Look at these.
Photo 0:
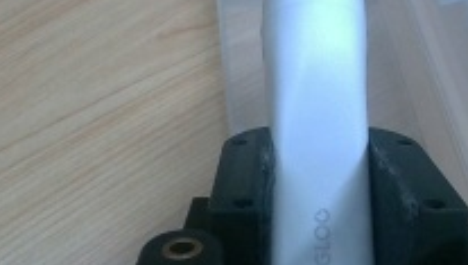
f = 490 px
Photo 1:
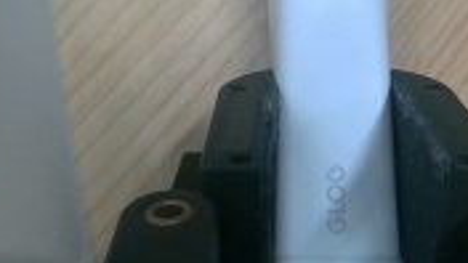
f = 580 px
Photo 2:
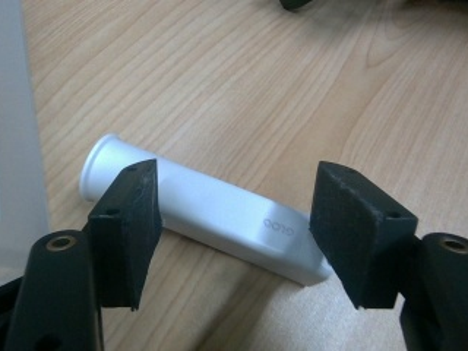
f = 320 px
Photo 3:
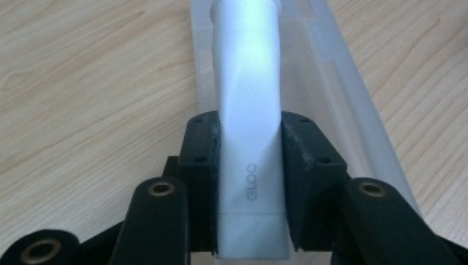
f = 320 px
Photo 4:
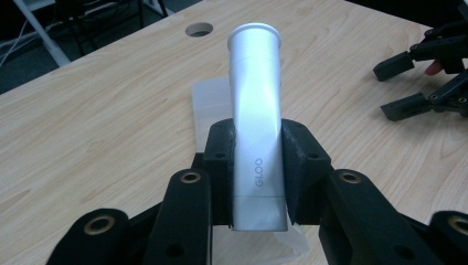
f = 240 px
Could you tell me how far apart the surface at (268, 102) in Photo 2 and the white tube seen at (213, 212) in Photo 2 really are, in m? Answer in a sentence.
The real-world distance between the surface at (268, 102) in Photo 2 and the white tube seen at (213, 212) in Photo 2 is approximately 0.074 metres.
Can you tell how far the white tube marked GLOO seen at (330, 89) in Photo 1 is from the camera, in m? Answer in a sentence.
In camera coordinates, the white tube marked GLOO seen at (330, 89) in Photo 1 has a depth of 0.088 metres.
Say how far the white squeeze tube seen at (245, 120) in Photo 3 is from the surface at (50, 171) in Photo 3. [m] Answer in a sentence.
From the white squeeze tube seen at (245, 120) in Photo 3 to the surface at (50, 171) in Photo 3 it is 0.128 metres.
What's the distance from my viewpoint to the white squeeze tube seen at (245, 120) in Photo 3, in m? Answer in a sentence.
Seen from the camera, the white squeeze tube seen at (245, 120) in Photo 3 lies at a depth of 0.101 metres.
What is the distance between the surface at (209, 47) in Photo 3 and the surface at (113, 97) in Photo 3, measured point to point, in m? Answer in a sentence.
The 3D distance between the surface at (209, 47) in Photo 3 and the surface at (113, 97) in Photo 3 comes to 0.073 metres.
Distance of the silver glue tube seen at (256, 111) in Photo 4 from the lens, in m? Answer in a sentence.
The distance between the camera and the silver glue tube seen at (256, 111) in Photo 4 comes out to 0.103 metres.
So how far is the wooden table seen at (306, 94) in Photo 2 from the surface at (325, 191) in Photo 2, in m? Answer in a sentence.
The wooden table seen at (306, 94) in Photo 2 and the surface at (325, 191) in Photo 2 sit about 0.085 metres from each other.
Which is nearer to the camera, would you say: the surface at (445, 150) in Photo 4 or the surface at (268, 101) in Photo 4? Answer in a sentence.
Comparing the surface at (445, 150) in Photo 4 with the surface at (268, 101) in Photo 4, the nearer to the camera is the surface at (268, 101) in Photo 4.
